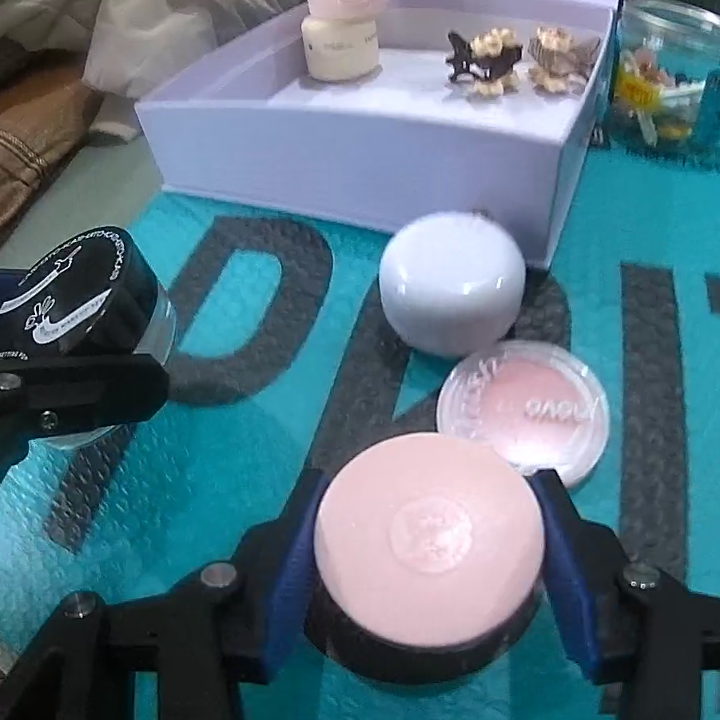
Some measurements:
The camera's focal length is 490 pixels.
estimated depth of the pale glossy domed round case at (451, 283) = 15 cm.
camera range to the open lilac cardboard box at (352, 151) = 18 cm.
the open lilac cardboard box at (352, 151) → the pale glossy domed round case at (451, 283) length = 8 cm.
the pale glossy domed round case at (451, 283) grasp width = 5 cm.
